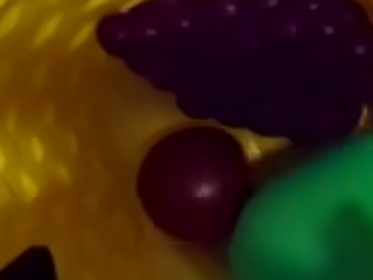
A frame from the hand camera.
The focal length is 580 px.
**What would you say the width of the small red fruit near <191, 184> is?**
44 millimeters

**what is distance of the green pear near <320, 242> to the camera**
208 millimeters

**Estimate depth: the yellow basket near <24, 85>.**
215 millimeters

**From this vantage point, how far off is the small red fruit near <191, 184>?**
227 millimeters

